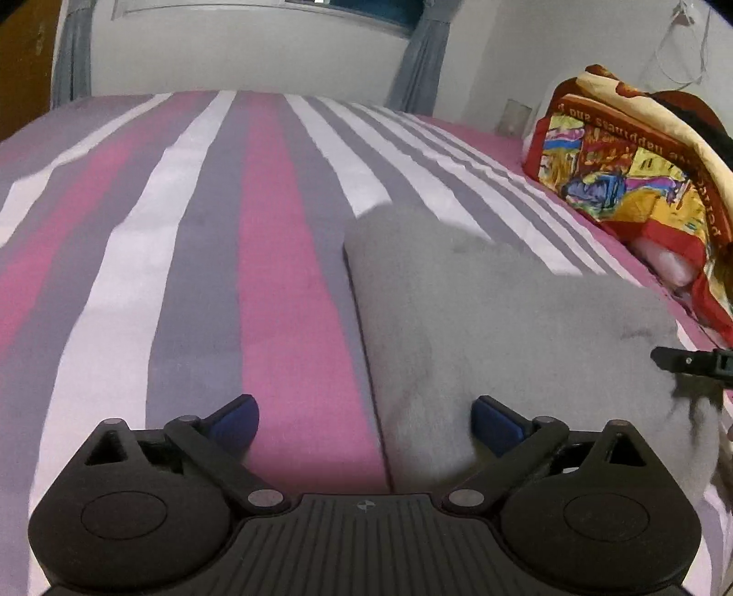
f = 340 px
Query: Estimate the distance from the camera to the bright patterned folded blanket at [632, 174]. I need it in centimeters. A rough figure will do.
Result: About 52 cm.
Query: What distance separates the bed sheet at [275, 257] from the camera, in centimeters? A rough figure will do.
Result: Maybe 20 cm.
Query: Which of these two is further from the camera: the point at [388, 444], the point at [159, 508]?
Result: The point at [388, 444], by depth.
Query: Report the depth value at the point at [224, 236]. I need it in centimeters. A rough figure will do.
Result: Roughly 20 cm from the viewpoint.
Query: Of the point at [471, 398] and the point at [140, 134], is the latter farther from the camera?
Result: yes
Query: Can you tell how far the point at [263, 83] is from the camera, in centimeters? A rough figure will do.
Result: I'd say 134 cm.
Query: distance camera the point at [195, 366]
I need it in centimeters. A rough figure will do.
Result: Depth: 13 cm.
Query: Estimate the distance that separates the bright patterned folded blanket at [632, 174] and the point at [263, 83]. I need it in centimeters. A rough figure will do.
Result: About 158 cm.
